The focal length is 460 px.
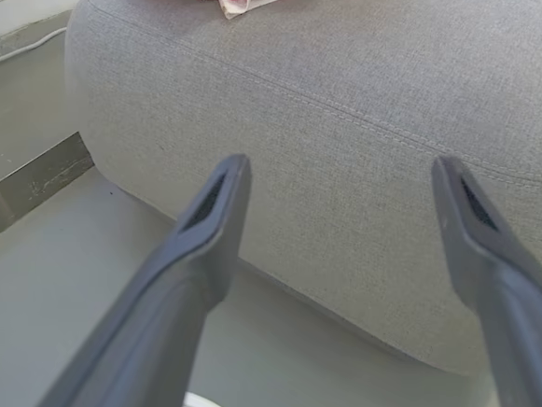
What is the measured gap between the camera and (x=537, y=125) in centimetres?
30.0

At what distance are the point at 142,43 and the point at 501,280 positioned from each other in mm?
397

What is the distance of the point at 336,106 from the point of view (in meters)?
0.335

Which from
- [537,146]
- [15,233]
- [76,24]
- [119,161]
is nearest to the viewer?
[537,146]

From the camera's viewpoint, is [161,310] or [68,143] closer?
[161,310]

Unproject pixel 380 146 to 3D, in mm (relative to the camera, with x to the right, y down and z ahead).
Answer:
(79, -42, 322)

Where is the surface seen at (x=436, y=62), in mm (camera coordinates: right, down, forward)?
(129, -110, 334)

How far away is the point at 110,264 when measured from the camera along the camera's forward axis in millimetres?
616

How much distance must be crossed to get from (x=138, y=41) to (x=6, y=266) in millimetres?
367

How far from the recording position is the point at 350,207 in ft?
1.142

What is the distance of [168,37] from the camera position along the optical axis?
395mm

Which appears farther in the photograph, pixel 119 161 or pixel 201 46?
pixel 119 161

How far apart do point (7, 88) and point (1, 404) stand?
0.472m

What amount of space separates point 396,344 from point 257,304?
200 millimetres

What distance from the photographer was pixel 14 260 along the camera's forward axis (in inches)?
24.33

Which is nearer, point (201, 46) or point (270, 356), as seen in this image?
point (201, 46)

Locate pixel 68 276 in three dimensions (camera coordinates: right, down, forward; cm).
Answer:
(-24.7, 8.7, 60.4)

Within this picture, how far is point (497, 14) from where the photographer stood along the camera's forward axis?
0.374m

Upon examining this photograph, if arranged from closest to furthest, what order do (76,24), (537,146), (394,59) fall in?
(537,146) → (394,59) → (76,24)

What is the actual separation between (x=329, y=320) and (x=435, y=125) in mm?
324

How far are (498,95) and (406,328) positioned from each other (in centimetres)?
21.2

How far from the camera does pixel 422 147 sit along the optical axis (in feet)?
1.021

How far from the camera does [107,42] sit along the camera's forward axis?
42.4 cm
